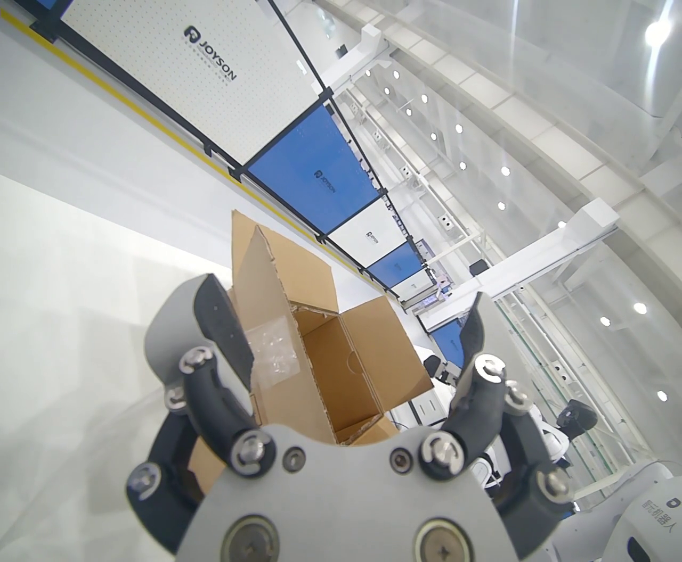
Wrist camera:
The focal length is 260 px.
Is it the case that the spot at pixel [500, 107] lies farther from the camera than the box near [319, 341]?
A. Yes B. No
A.

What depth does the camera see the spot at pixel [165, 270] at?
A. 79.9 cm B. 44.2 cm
B.

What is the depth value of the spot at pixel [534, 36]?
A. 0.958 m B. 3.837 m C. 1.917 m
B.

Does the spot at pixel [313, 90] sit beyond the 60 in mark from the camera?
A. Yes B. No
A.

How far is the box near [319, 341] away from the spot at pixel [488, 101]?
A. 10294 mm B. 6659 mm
B.

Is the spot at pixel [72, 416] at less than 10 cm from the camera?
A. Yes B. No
B.

